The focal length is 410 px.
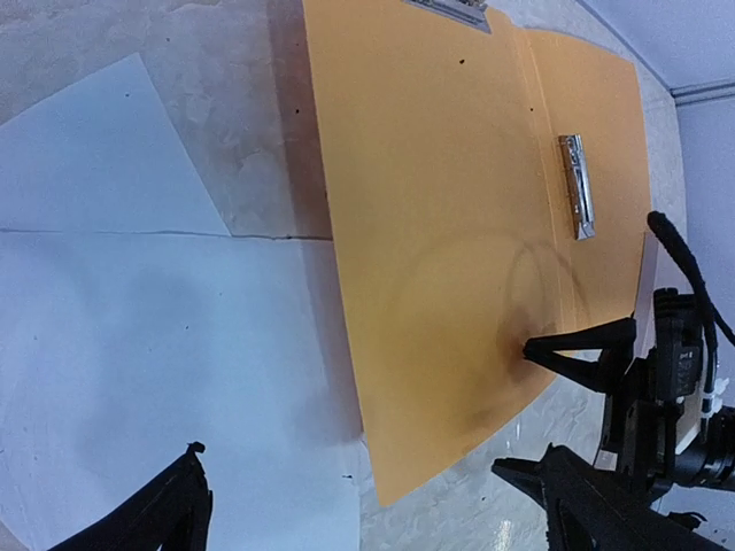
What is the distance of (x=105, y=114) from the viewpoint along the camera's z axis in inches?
6.42

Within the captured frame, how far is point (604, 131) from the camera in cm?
38.7

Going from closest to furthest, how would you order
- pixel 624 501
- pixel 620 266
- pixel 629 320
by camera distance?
pixel 624 501, pixel 629 320, pixel 620 266

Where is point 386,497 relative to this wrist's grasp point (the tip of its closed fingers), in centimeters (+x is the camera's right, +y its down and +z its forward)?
(1.0, 8.7, 13.3)

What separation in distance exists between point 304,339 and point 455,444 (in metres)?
0.13

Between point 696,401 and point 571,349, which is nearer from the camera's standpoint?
point 696,401

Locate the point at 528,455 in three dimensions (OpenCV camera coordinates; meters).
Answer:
(0.148, 0.165, 0.330)

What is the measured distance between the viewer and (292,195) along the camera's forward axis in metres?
0.22

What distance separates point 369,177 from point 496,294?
0.416 feet

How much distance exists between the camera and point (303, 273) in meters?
0.22

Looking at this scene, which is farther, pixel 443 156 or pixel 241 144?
pixel 443 156

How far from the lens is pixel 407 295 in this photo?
0.23 m

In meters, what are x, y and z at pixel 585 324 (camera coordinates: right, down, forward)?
(0.211, 0.047, 0.357)

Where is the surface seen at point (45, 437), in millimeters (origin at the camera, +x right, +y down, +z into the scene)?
(-164, 82, 149)

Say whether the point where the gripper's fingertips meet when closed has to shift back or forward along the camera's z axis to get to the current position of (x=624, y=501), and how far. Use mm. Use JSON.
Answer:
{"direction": "back", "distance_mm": 33}

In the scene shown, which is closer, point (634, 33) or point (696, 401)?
point (696, 401)

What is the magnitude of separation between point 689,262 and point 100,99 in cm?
29.2

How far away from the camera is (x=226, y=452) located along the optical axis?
198 mm

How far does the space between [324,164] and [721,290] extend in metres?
0.76

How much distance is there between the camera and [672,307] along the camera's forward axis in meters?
0.14

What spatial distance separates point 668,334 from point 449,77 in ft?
0.69

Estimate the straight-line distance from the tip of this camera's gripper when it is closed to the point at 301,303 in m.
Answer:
0.14

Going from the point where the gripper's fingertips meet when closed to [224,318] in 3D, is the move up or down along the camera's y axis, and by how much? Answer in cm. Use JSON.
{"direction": "up", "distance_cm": 2.9}

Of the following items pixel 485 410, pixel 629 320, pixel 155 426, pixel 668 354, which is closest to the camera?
pixel 668 354

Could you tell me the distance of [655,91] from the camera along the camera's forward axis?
0.50 metres

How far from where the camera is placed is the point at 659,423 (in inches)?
6.99

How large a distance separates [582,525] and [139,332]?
195mm
